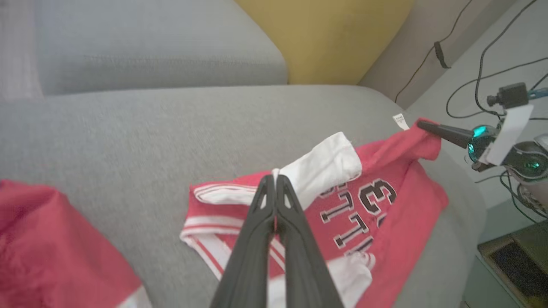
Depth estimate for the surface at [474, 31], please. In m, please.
Roughly 0.593 m.
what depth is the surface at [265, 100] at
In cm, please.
The depth is 37.6 cm.
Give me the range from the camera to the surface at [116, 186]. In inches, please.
Estimated at 7.4 in.
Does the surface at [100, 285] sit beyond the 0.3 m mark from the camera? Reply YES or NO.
NO
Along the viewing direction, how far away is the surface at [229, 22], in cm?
That's 57.5 cm.
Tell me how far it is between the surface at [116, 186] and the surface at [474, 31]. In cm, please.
Roughly 94.8 cm.
